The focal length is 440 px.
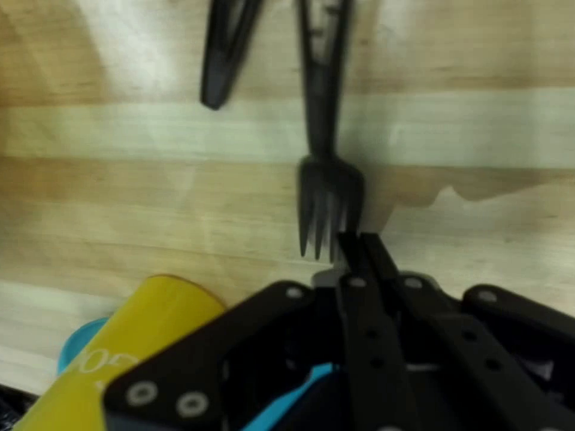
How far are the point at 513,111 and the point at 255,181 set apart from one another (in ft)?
0.31

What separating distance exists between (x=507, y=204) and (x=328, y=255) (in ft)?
0.24

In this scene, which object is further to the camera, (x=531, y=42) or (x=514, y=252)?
(x=514, y=252)

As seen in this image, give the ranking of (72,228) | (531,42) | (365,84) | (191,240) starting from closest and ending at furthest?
(531,42)
(365,84)
(191,240)
(72,228)

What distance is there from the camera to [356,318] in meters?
0.10

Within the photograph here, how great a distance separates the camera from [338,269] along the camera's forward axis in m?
0.15

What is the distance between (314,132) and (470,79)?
0.05 meters

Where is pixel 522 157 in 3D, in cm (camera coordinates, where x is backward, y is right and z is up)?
(-13.8, 7.3, 1.8)

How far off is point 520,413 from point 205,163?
0.14 metres

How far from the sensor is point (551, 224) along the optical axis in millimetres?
150

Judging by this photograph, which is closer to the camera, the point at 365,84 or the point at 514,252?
the point at 365,84

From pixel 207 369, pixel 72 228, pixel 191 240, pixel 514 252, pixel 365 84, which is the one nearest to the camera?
pixel 207 369

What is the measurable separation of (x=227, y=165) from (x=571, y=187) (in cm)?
12.0

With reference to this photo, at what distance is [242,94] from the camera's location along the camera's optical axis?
0.505 ft

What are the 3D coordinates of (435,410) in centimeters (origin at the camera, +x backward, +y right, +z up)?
(-8.4, 2.8, -3.7)

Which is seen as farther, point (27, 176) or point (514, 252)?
point (27, 176)

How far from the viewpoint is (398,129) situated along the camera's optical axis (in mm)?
145

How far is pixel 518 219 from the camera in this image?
152mm

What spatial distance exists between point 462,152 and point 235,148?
82 millimetres

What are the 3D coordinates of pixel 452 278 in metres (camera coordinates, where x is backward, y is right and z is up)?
(-0.180, 0.067, -0.026)

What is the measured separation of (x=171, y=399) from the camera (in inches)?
3.22

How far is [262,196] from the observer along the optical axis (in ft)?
0.60

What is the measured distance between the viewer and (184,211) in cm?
20.3
